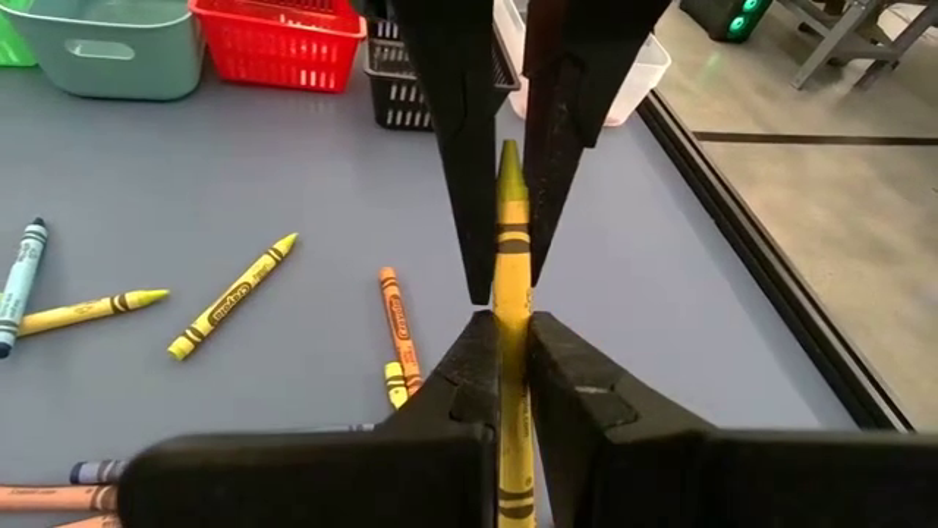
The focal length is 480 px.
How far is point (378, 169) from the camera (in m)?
0.337
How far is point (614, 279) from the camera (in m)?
0.319
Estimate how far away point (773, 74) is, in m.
2.782
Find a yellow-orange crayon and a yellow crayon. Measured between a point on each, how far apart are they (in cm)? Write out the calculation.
Yellow-orange crayon: at (392, 368), depth ≈ 23.9 cm
Yellow crayon: at (213, 316), depth ≈ 23.8 cm
Difference across the image ≈ 9.3 cm
Depth difference = 23.9 - 23.8 = 0.1 cm
Distance = √(difference across the image² + depth difference²) = √(9.3² + 0.1²) = 9.3 cm
